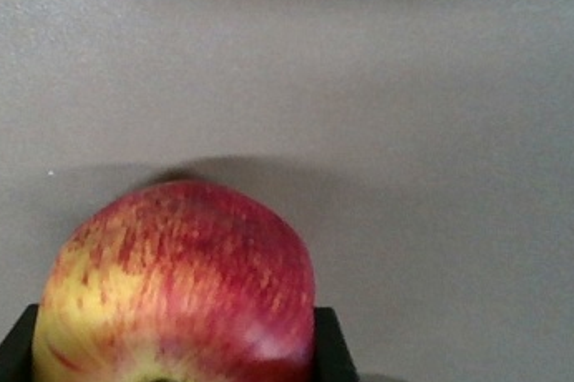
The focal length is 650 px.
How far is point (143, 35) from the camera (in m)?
0.176
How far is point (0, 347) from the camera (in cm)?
13.5
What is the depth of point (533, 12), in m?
0.169
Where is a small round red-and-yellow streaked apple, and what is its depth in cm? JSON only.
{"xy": [175, 331], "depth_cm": 12.2}
